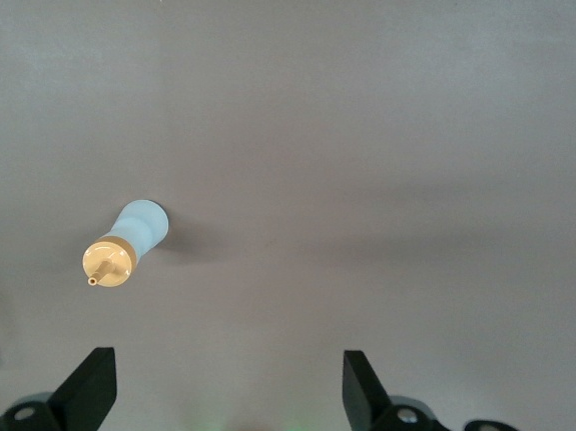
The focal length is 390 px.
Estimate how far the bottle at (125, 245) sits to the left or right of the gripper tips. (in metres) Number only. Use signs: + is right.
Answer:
-0.128
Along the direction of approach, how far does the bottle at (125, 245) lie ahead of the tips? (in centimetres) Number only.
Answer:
25.4
